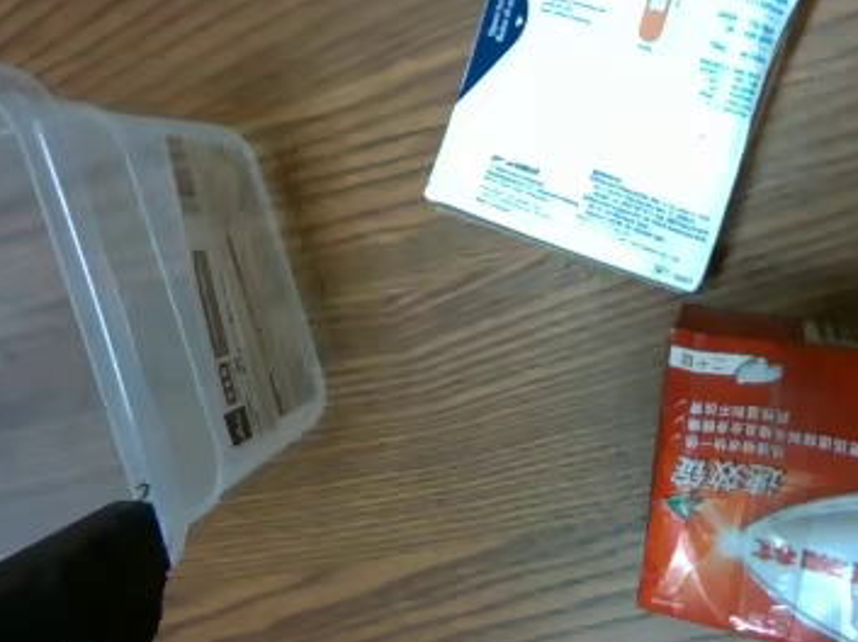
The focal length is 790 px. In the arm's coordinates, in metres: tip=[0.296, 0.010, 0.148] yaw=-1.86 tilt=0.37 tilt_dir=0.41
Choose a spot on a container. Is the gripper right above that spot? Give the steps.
Container: pixel (40, 361)
Where the gripper would land: (654, 297)
Gap right in the picture ≈ -0.248 m
Gap up in the picture ≈ -0.042 m
Picture right, in the arm's axes = (cos(yaw), sin(yaw)) = (cos(-1.86), sin(-1.86)) = (-0.285, -0.958)
Picture up, in the arm's axes = (-sin(yaw), cos(yaw)) = (0.958, -0.285)
Move = gap right * picture right + gap up * picture up = -0.248 * (-0.285, -0.958) + (-0.042) * (0.958, -0.285) = (0.030, 0.250) m
New position = tip + move = (0.296, 0.010) + (0.030, 0.250) = (0.326, 0.260) m
Distance to move = sqrt(0.030^2 + 0.250^2) = 0.252 m
Lined up (within 0.02 m)? 0.252 >= 0.02, so no
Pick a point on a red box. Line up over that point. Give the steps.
Red box: pixel (803, 402)
Where the gripper would land: (654, 297)
Gap right in the picture ≈ 0.043 m
Gap up in the picture ≈ -0.021 m
Picture right, in the arm's axes = (cos(yaw), sin(yaw)) = (cos(-1.86), sin(-1.86)) = (-0.285, -0.958)
Picture up, in the arm's axes = (-sin(yaw), cos(yaw)) = (0.958, -0.285)
Move = gap right * picture right + gap up * picture up = 0.043 * (-0.285, -0.958) + (-0.021) * (0.958, -0.285) = (-0.032, -0.035) m
New position = tip + move = (0.296, 0.010) + (-0.032, -0.035) = (0.264, -0.025) m
Distance to move = sqrt((-0.032)^2 + (-0.035)^2) = 0.047 m
Lined up already (within 0.02 m)? 0.047 >= 0.02, so no
